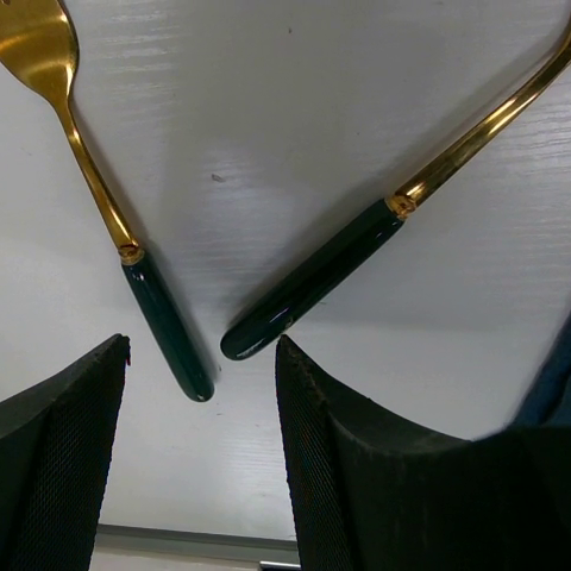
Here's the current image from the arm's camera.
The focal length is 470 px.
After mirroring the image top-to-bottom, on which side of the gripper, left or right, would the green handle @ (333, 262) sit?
right
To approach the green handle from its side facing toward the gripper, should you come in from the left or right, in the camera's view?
left
